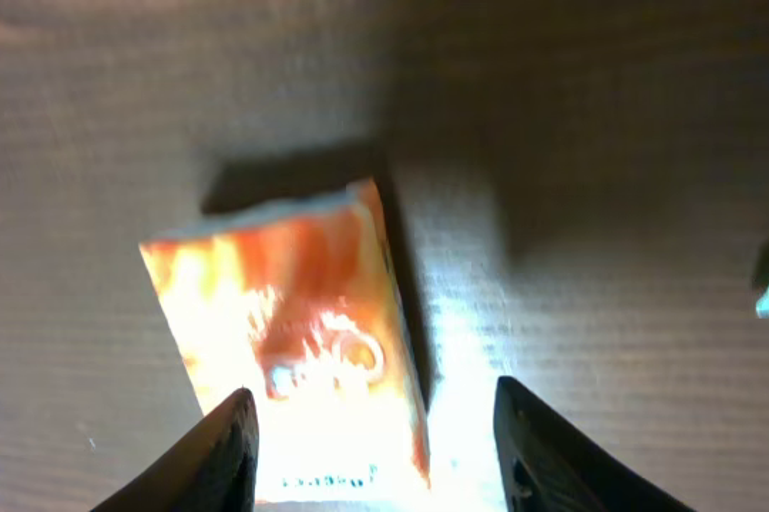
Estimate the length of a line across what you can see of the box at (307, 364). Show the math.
Actual size ≈ 5.1 cm
Endpoints: (194, 391), (408, 340)
Size in pixels = √((408 − 194)² + (391 − 340)²) = 220 px
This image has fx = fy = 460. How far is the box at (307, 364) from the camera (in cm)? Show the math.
Distance = focal length × actual size / size in pixels = 460 × 5.1 / 220 = 10.7 cm
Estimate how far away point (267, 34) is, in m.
0.11
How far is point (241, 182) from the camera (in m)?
0.12
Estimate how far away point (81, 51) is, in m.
0.12
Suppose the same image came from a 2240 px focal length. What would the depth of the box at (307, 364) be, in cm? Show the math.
Distance = focal length × actual size / size in pixels = 2240 × 5.1 / 220 = 51.9 cm
